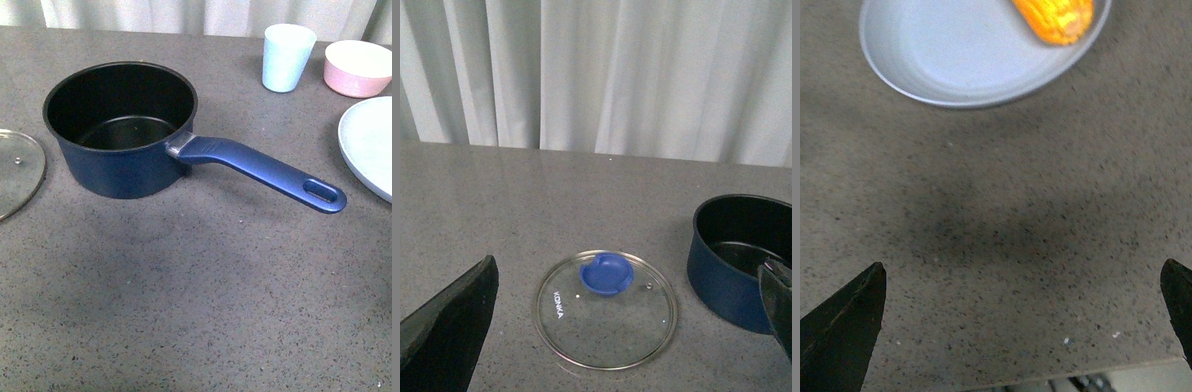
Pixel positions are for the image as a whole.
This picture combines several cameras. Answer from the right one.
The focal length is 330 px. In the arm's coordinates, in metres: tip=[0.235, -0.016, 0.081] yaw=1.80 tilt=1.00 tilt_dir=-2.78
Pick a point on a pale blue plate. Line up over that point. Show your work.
Pale blue plate: pixel (970, 48)
Going straight down, the gripper lands at: (1046, 319)
Gap right in the picture: about -0.053 m
Gap up in the picture: about 0.227 m
Picture right, in the arm's axes = (cos(yaw), sin(yaw)) = (cos(1.80), sin(1.80)) = (-0.227, 0.974)
Picture up, in the arm's axes = (-sin(yaw), cos(yaw)) = (-0.974, -0.227)
Move = gap right * picture right + gap up * picture up = -0.053 * (-0.227, 0.974) + 0.227 * (-0.974, -0.227) = (-0.209, -0.103) m
Goal = tip + move = (0.235, -0.016) + (-0.209, -0.103) = (0.026, -0.119) m
Distance to move = sqrt((-0.209)^2 + (-0.103)^2) = 0.233 m
Lined up already (within 0.02 m)? 0.233 >= 0.02, so no
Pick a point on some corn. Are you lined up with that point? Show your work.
Corn: pixel (1053, 9)
Going straight down, the gripper lands at: (1046, 319)
Gap right in the picture: about 0.021 m
Gap up in the picture: about 0.211 m
Picture right, in the arm's axes = (cos(yaw), sin(yaw)) = (cos(1.80), sin(1.80)) = (-0.227, 0.974)
Picture up, in the arm's axes = (-sin(yaw), cos(yaw)) = (-0.974, -0.227)
Move = gap right * picture right + gap up * picture up = 0.021 * (-0.227, 0.974) + 0.211 * (-0.974, -0.227) = (-0.210, -0.027) m
Goal = tip + move = (0.235, -0.016) + (-0.210, -0.027) = (0.025, -0.043) m
Distance to move = sqrt((-0.210)^2 + (-0.027)^2) = 0.212 m
Lined up (within 0.02 m)? 0.212 >= 0.02, so no
